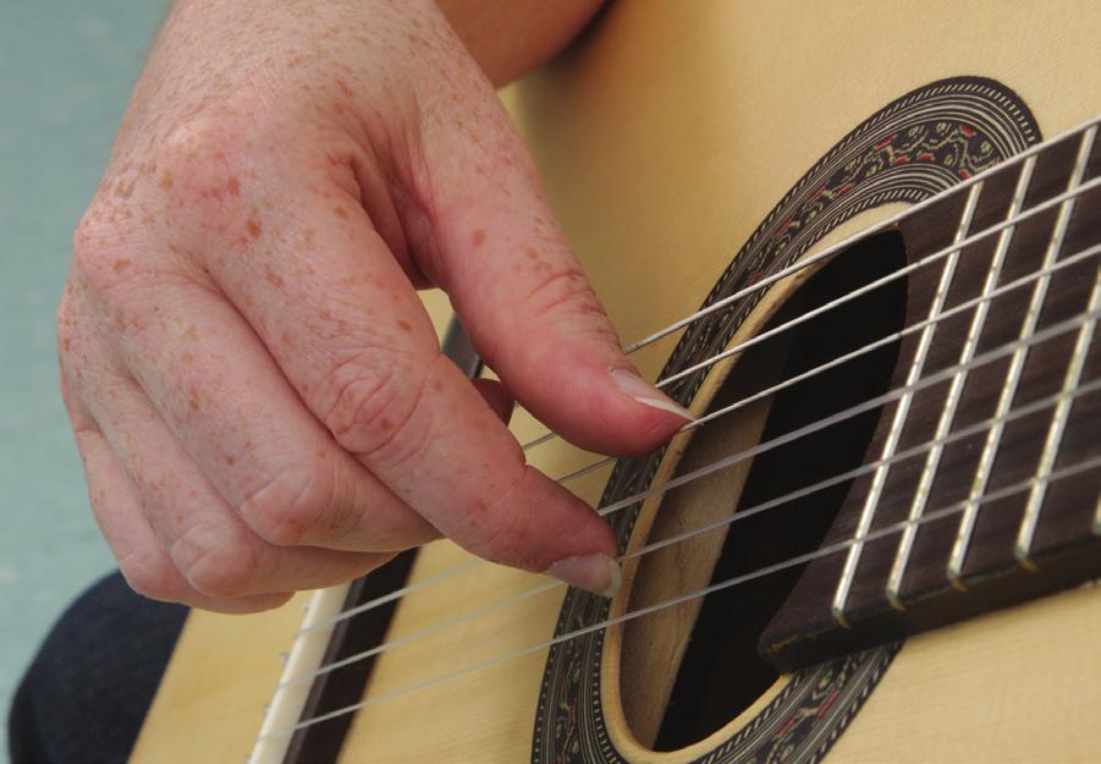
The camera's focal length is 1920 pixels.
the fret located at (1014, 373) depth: 302 millimetres
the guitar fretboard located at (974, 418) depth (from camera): 307 millimetres
